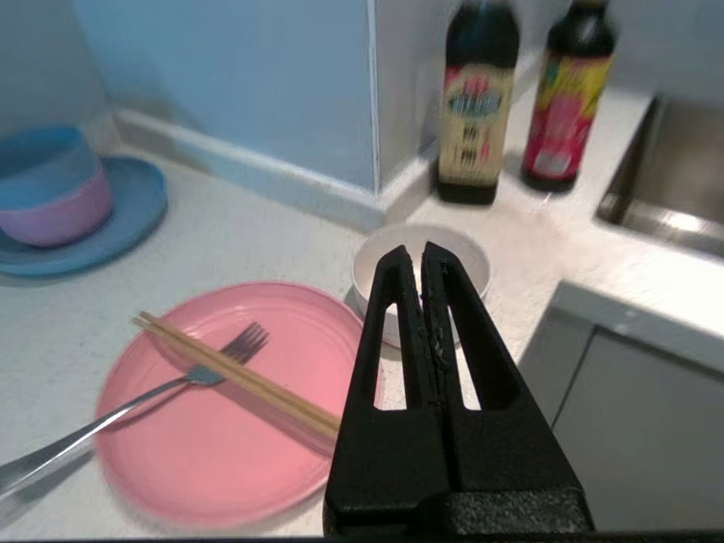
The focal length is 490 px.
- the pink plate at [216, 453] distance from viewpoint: 35 centimetres
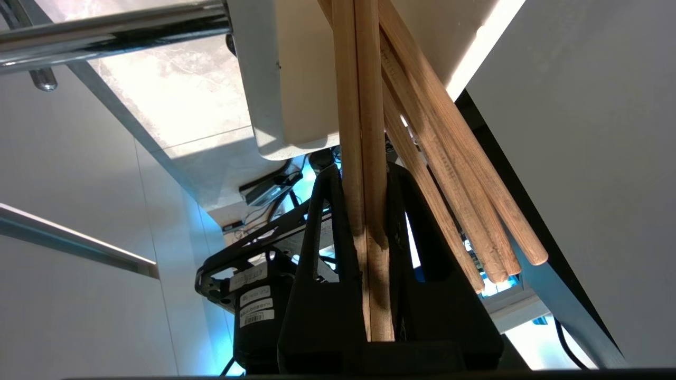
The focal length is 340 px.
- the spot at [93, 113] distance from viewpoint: 64 centimetres
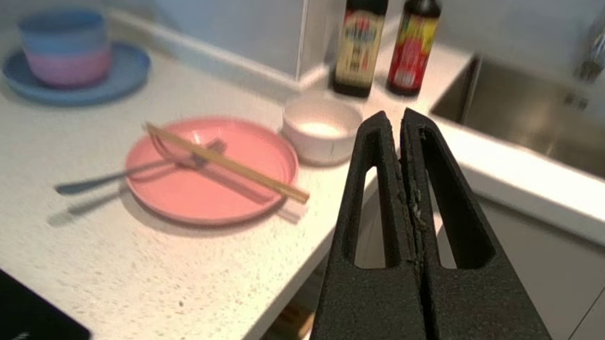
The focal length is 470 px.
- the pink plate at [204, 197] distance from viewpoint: 56 centimetres
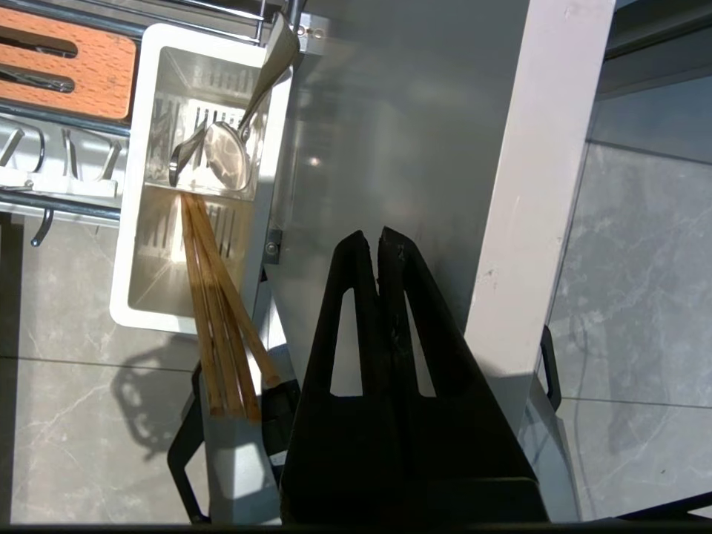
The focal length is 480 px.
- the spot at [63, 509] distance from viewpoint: 87 centimetres
